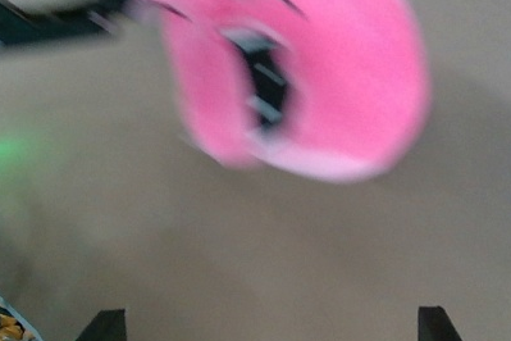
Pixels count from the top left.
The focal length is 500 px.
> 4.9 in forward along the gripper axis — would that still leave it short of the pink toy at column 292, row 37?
no
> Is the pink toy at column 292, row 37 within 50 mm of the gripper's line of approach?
no
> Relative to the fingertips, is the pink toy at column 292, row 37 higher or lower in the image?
higher
